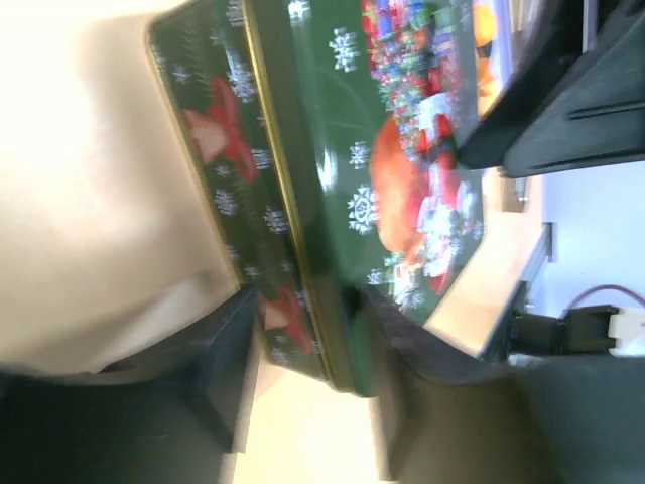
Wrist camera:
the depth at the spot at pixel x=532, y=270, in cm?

Its depth is about 69.8 cm.

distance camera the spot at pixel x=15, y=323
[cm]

Around 11.8 cm.

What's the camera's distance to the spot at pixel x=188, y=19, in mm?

About 121 mm.

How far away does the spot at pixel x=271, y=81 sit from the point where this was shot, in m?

About 0.116 m.

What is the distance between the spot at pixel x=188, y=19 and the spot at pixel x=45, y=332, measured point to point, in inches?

It comes to 4.3 in.

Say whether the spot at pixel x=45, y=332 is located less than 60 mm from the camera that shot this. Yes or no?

No.

